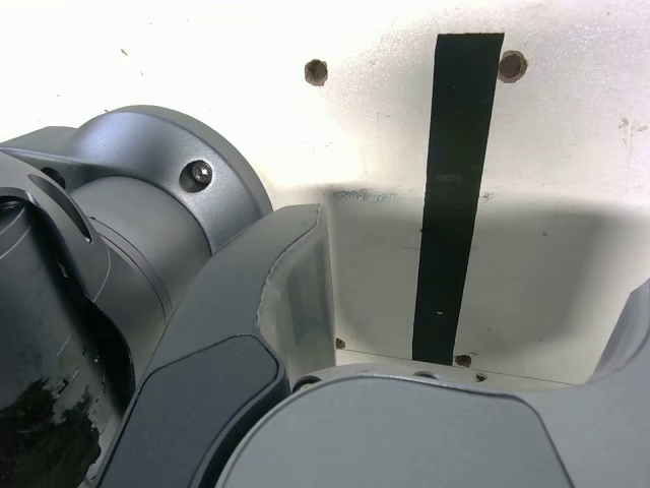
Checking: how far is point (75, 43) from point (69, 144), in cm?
Close to 4.0 cm.
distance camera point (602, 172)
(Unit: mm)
The depth is 136 mm.
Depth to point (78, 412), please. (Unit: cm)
11.1 cm.
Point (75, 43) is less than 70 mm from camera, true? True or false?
false
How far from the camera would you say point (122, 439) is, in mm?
63 mm or so.
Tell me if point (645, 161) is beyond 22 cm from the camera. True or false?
false
